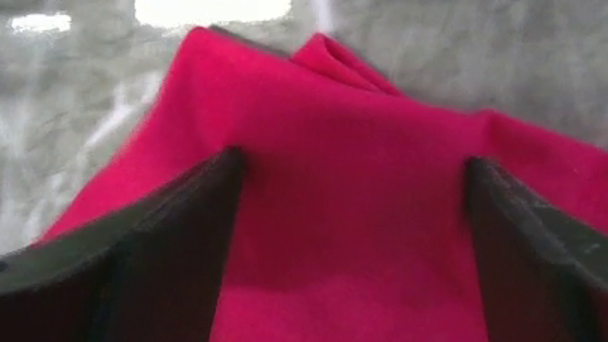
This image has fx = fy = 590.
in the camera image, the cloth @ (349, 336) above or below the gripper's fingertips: Below.
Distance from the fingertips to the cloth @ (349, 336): 5 centimetres.
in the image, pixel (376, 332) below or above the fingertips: Below.
